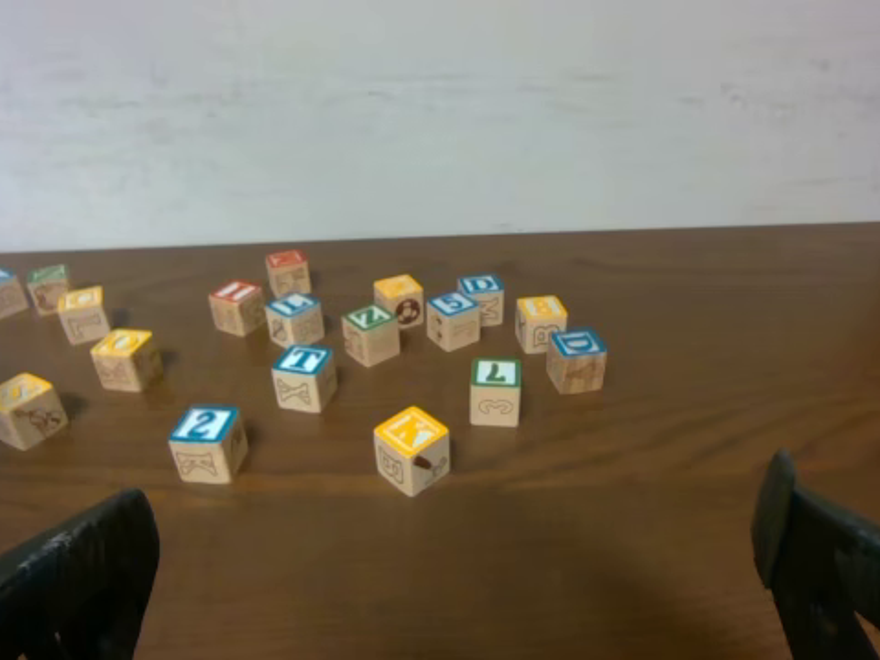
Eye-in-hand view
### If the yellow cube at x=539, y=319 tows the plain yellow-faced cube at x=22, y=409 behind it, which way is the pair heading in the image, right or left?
Right

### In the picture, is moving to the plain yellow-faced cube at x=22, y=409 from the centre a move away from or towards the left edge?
Towards

